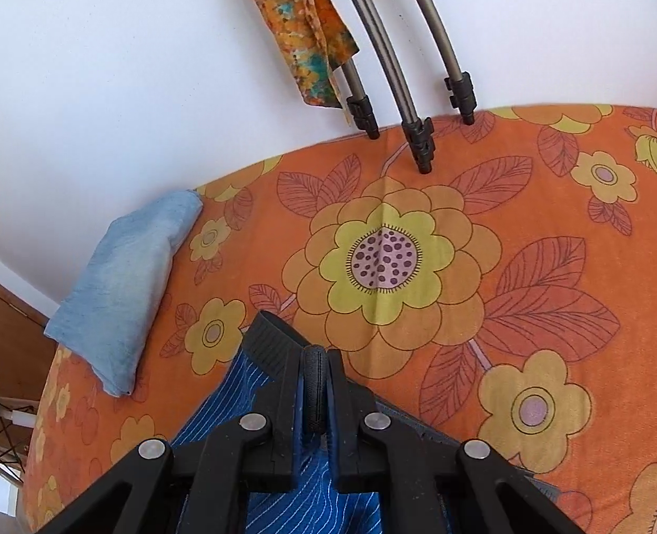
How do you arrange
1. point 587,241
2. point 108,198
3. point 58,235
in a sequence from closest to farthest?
point 587,241, point 108,198, point 58,235

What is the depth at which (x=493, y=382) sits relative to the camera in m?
0.16

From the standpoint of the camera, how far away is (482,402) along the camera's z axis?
157 mm

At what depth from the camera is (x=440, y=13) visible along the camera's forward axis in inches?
8.60

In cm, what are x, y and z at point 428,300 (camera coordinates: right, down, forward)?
(6.7, 2.2, 20.8)

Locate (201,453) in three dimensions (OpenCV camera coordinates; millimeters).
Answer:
(-32, 48, 68)

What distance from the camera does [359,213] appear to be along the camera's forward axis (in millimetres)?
279

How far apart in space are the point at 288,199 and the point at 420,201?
142mm

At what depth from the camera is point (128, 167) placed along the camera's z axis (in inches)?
17.16

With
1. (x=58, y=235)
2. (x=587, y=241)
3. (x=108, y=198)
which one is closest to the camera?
(x=587, y=241)

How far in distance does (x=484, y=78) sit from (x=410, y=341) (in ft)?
0.90

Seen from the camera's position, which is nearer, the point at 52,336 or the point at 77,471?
the point at 77,471

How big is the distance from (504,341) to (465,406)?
0.149 ft

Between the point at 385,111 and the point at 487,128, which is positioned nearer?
the point at 487,128

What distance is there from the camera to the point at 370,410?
8.9 cm

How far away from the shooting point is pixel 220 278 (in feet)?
1.02

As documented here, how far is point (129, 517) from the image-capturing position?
4.0cm

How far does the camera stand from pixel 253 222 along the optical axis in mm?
339

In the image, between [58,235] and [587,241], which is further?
[58,235]

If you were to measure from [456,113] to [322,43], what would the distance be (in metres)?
0.17

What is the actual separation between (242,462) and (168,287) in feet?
1.08

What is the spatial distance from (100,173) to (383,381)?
55.8 centimetres

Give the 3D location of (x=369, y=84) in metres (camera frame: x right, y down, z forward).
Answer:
(0.045, -0.190, 0.298)
